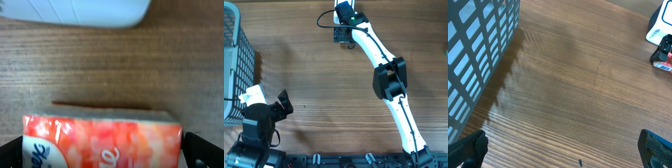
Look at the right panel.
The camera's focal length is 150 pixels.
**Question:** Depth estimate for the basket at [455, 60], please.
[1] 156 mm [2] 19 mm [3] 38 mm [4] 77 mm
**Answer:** [1]

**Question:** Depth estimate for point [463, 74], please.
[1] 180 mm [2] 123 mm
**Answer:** [1]

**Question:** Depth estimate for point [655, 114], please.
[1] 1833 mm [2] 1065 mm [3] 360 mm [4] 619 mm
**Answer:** [3]

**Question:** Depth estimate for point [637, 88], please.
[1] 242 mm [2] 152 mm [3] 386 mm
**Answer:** [3]

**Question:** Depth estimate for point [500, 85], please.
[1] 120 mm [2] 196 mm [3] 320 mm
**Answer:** [3]

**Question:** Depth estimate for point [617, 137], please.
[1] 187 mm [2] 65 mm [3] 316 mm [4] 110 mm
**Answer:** [3]

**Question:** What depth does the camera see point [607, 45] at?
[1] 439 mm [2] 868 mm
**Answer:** [1]

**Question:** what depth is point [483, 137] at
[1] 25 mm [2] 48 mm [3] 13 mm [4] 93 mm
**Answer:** [4]

